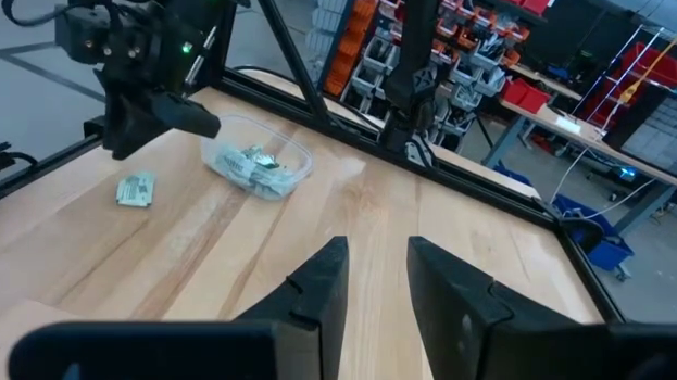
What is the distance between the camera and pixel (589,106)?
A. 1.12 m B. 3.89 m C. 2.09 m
B. 3.89 m
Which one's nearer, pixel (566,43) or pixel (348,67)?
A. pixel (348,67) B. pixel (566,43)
A. pixel (348,67)
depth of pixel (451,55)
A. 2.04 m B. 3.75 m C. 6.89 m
A. 2.04 m
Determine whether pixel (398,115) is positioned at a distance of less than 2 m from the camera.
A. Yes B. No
A. Yes
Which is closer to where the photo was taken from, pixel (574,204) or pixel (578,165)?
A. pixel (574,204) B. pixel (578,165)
A. pixel (574,204)
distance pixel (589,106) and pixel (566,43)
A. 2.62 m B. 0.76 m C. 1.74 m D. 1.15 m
B. 0.76 m
